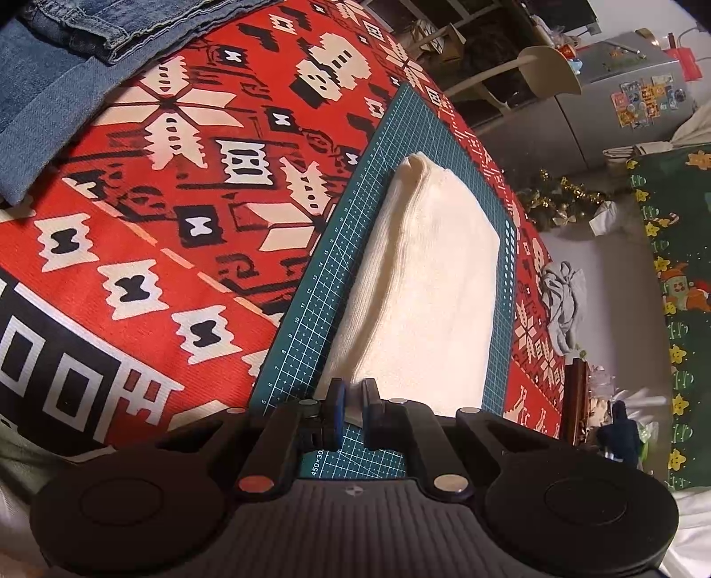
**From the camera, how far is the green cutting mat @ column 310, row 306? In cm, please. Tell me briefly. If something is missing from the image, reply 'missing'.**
Approximately 19.7 centimetres.

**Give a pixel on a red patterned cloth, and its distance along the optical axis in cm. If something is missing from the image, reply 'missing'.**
column 186, row 222, 15.2 centimetres

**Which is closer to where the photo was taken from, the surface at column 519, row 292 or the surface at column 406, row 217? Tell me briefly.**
The surface at column 406, row 217 is the nearer one.

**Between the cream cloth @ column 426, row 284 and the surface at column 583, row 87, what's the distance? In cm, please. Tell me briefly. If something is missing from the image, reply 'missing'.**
Around 172.7 centimetres.

